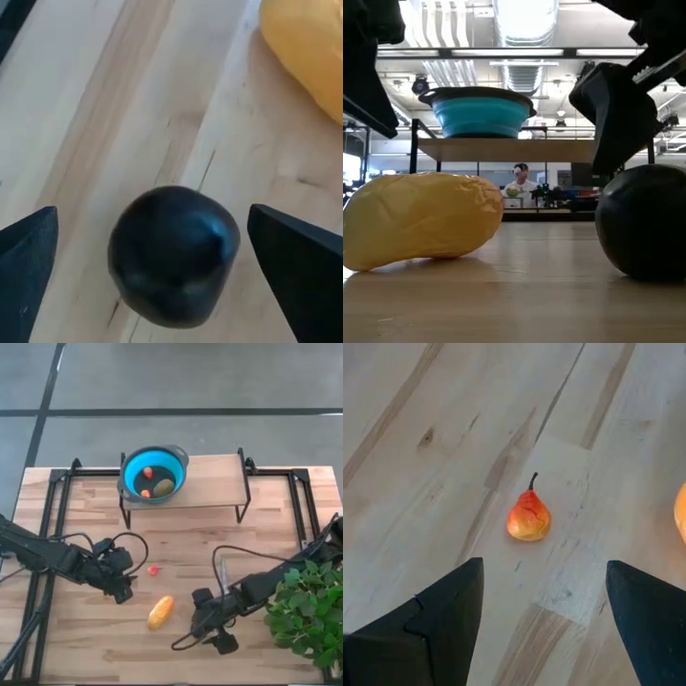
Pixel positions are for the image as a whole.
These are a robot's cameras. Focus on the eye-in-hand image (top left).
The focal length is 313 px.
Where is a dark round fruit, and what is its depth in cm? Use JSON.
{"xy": [173, 252], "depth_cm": 11.2}
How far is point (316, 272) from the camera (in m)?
0.07
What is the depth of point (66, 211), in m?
0.17
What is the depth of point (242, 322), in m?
0.14
